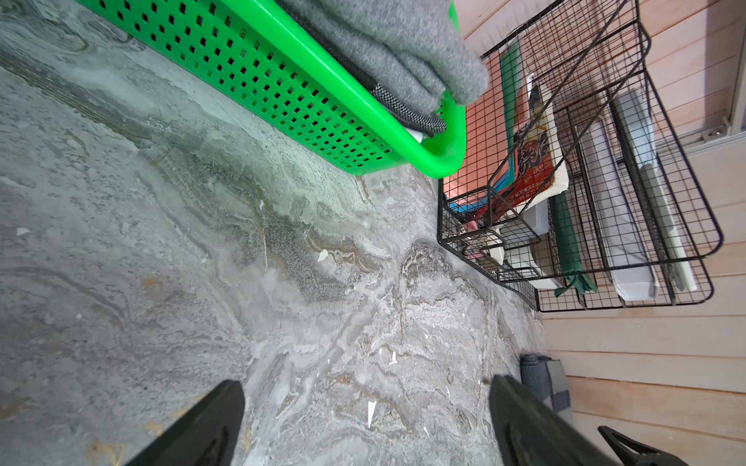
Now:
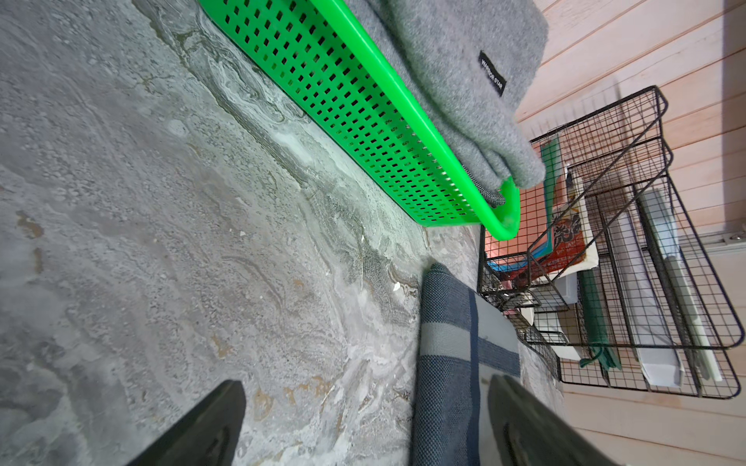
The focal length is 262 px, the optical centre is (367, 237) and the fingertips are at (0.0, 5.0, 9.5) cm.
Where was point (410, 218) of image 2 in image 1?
[336, 167]
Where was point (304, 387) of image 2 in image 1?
[181, 413]
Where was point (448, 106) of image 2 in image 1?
out of view
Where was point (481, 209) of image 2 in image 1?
[401, 142]
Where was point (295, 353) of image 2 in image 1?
[159, 376]
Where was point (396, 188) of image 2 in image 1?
[298, 130]
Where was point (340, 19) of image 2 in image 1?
out of view
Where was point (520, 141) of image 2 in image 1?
[443, 33]
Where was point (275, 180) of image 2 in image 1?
[82, 142]
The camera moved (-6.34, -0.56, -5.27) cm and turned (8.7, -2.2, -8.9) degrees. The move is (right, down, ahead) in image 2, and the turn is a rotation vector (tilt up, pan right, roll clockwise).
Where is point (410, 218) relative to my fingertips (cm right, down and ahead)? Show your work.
In image 1: (336, 167)
Lens distortion: small
Without the rotation = (336, 167) rotated by (-8.7, 2.2, 8.9) degrees = (355, 205)
Shift in x = 355 - 410 = -55 px
Pixels from centre = 355 - 367 = -12 px
Depth = (focal length * move right - pixels from centre * move ahead) / shift = (262 * (-6.34) - (-12) * (-5.27)) / (-55) = (-1661.08 - 63.24) / (-55) = -1724.32 / (-55) = 31.4 cm
Right of the camera = (x - centre x) * depth / focal length = (410 - 367) * 31.4 / 262 = 5.2 cm
Down from the camera = (y - centre y) * depth / focal length = (218 - 237) * 31.4 / 262 = -2.3 cm
Offset = (right, down, depth) - fingertips = (5.2, -2.3, 31.4) - (0.0, 5.0, 9.5) = (5.2, -7.3, 21.9) cm
Between the fingers? no
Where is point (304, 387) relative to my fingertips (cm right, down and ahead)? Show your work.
In image 1: (181, 413)
Lens distortion: small
Without the rotation = (181, 413) rotated by (-8.7, 2.2, 8.9) degrees = (146, 436)
Shift in x = 146 - 304 = -158 px
Pixels from centre = 146 - 367 = -221 px
Depth = (focal length * move right - pixels from centre * move ahead) / shift = (262 * (-6.34) - (-221) * (-5.27)) / (-158) = (-1661.08 - 1164.67) / (-158) = -2825.75 / (-158) = 17.9 cm
Right of the camera ~ -4.2 cm
Down from the camera ~ 9.6 cm
Offset = (right, down, depth) - fingertips = (-4.2, 9.6, 17.9) - (0.0, 5.0, 9.5) = (-4.2, 4.6, 8.4) cm
Between the fingers? no
